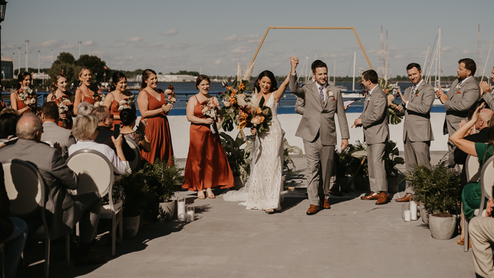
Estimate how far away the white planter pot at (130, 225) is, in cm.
518.4
